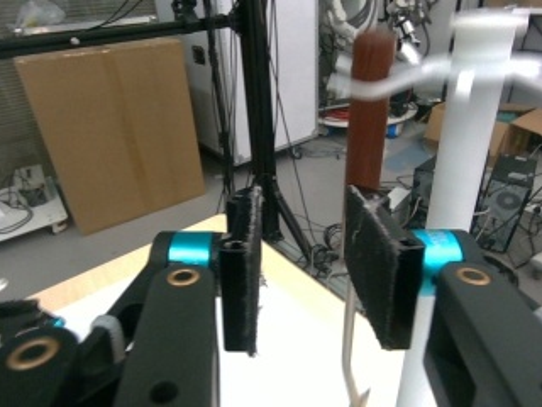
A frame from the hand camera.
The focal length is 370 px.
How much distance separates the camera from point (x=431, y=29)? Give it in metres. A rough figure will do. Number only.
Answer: 2.9
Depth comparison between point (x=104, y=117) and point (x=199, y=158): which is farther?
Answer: point (x=199, y=158)
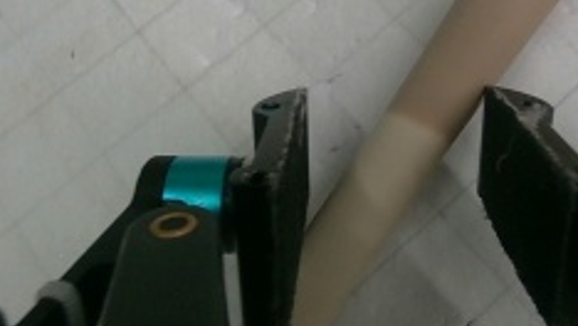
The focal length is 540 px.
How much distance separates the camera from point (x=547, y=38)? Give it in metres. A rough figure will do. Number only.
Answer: 0.1
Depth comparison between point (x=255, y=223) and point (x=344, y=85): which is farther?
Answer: point (x=344, y=85)
